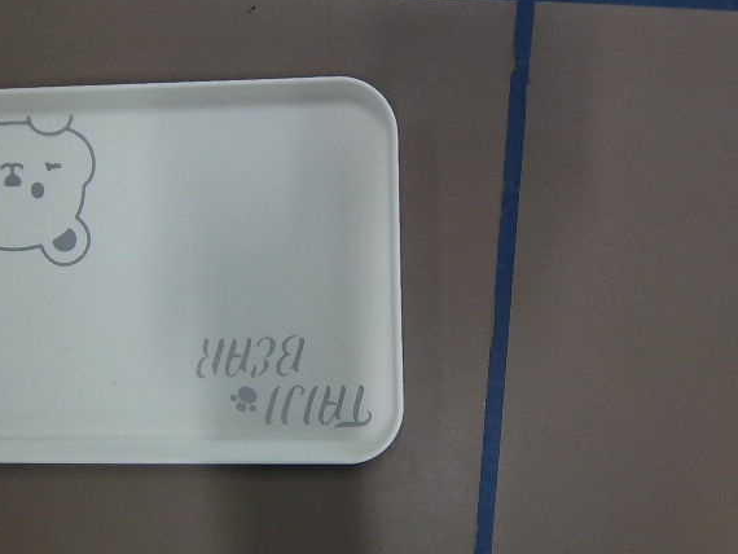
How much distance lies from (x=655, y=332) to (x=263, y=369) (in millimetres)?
231

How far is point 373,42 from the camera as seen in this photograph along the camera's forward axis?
1.134ft

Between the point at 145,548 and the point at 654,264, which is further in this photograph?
the point at 145,548

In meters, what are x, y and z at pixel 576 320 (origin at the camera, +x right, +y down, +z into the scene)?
(0.121, 0.025, 0.346)

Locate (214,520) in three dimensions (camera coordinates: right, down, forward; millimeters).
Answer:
(-94, 148, 370)

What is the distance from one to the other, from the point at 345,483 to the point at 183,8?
298 mm

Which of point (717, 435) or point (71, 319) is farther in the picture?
point (71, 319)

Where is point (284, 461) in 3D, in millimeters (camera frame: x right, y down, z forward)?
(-50, 109, 357)

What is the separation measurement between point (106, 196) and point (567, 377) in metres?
0.294

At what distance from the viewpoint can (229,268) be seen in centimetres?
35.9

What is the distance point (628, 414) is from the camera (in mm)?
347

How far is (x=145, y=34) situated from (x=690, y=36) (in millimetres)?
317

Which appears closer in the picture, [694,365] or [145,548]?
[694,365]

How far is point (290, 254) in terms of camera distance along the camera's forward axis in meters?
0.355

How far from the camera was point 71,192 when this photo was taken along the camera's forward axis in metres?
0.364

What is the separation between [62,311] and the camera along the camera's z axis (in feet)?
1.209

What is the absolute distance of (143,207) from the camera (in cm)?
36.1

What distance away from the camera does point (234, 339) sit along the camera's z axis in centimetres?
36.1

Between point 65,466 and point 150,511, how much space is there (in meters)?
0.060

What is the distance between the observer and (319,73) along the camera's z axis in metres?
0.349

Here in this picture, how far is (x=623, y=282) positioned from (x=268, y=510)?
0.250 metres
